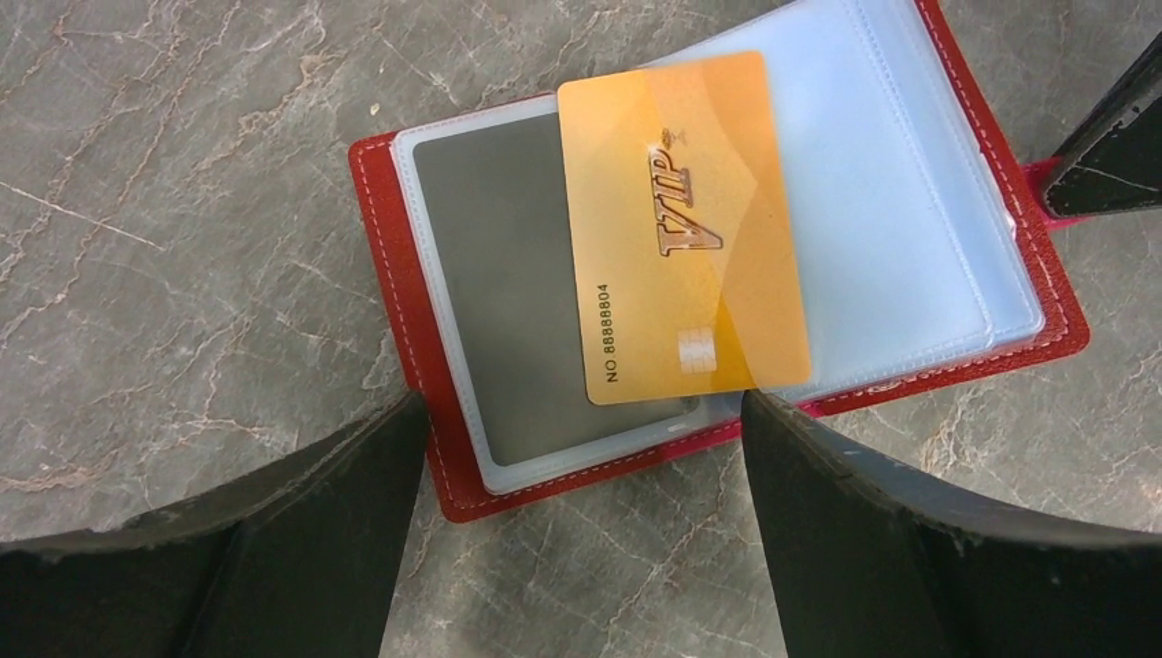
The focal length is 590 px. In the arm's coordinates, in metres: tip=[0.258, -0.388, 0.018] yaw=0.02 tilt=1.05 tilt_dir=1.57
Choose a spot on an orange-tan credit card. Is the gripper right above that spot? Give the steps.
Orange-tan credit card: pixel (684, 250)
Going straight down, the gripper lands at: (582, 405)
Error right in the image ≈ 0.024 m
Error up in the image ≈ 0.036 m
Image right, in the arm's axes = (cos(yaw), sin(yaw)) = (cos(0.02), sin(0.02)) = (1.000, 0.020)
Image up, in the arm's axes = (-sin(yaw), cos(yaw)) = (-0.020, 1.000)
Move = error right · image right + error up · image up = 0.024 · (1.000, 0.020) + 0.036 · (-0.020, 1.000) = (0.023, 0.036) m
Goal = tip + move = (0.258, -0.388) + (0.023, 0.036) = (0.281, -0.352) m
Length of the move = √(0.023² + 0.036²) = 0.043 m
Lined up (within 0.02 m)? 0.043 ≥ 0.02, so no
